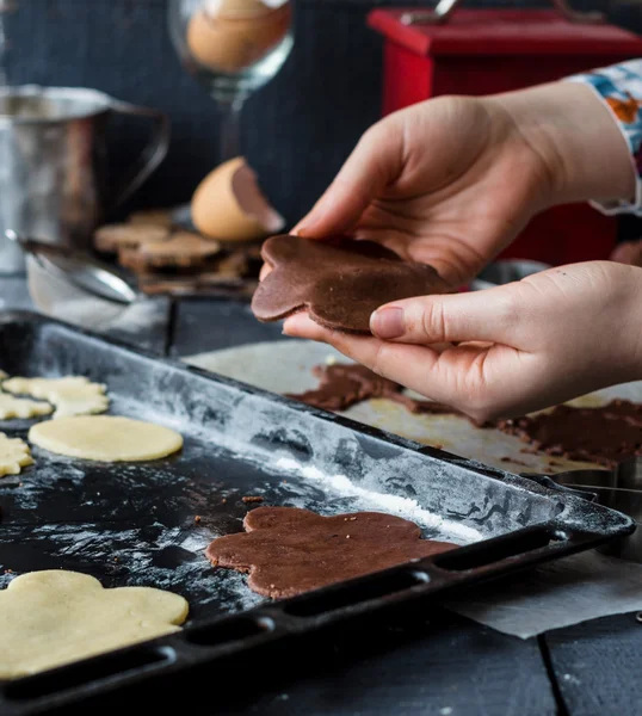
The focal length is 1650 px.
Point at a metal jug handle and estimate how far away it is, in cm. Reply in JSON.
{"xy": [147, 153], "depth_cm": 93.3}
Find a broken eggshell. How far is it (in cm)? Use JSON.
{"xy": [234, 204], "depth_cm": 87.8}
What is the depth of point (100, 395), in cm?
65.8
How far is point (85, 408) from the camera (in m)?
0.645
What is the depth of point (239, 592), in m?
0.509
